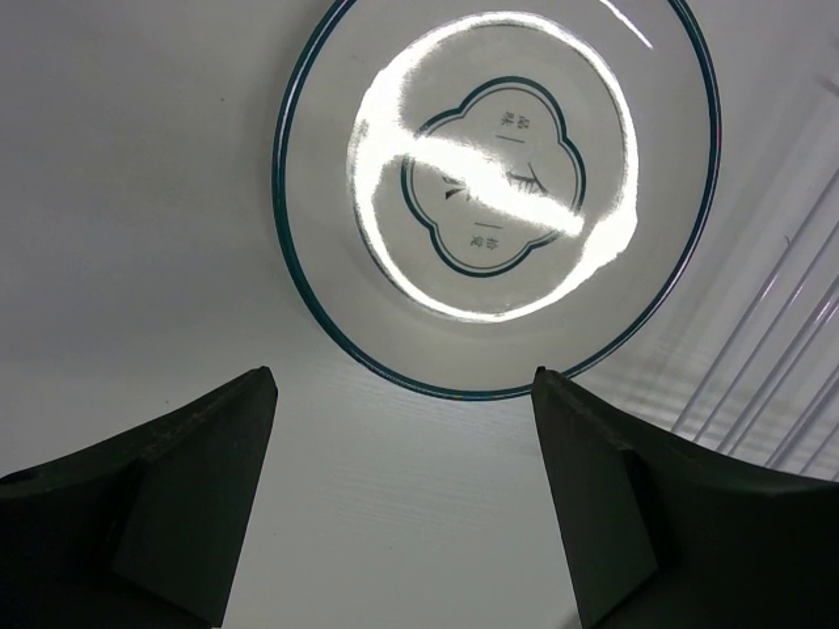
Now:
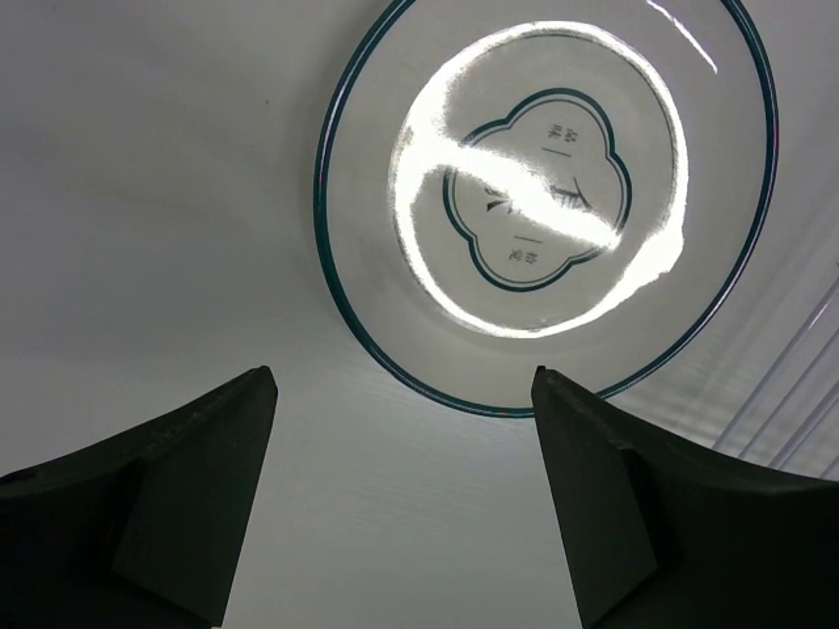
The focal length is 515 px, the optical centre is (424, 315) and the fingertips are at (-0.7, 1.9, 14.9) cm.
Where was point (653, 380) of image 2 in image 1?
[617, 357]
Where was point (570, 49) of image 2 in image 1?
[518, 38]
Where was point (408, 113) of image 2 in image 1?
[362, 105]
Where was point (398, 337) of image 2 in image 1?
[366, 327]
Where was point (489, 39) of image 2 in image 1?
[438, 31]
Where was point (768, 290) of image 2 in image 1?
[722, 264]
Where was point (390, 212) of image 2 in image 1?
[350, 204]
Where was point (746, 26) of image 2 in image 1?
[681, 9]
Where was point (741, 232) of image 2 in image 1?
[691, 209]
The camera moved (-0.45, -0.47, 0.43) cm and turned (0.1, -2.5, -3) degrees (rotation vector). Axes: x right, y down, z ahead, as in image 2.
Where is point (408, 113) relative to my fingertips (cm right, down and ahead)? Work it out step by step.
Same point in image 1: (362, 105)
Lens distortion: small, but there's too little parallax to triangulate reliably
Depth: about 18.0 cm
Right of the camera = (x - centre x) * depth / focal length = (408 - 424) * 18.0 / 515 = -0.6 cm
Down from the camera = (y - centre y) * depth / focal length = (113 - 315) * 18.0 / 515 = -7.1 cm
From the fingertips = (right, down, depth) - fingertips = (-0.6, -7.1, 18.0) - (-0.7, 1.9, 14.9) = (0.1, -9.0, 3.1) cm
Between the fingers? no
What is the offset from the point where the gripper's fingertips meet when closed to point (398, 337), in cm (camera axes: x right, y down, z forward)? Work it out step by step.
Same point in image 1: (366, 327)
Lens distortion: small
Without the rotation = (366, 327) rotated by (-0.1, 2.5, 3) degrees = (388, 325)
Disparity in y = 325 - 337 = -12 px
Pixels from centre = 325 - 315 = 10 px
Depth = (focal length * move down - pixels from centre * move ahead) / disparity = (515 * (-0.47) - 10 * 0.43) / (-12) = (-242.05 - 4.3) / (-12) = -246.35 / (-12) = 20.5 cm
Right of the camera = (x - centre x) * depth / focal length = (398 - 424) * 20.5 / 515 = -1.0 cm
Down from the camera = (y - centre y) * depth / focal length = (337 - 315) * 20.5 / 515 = 0.9 cm
From the fingertips = (right, down, depth) - fingertips = (-1.0, 0.9, 20.5) - (-0.7, 1.9, 14.9) = (-0.3, -1.0, 5.6) cm
Between the fingers? no
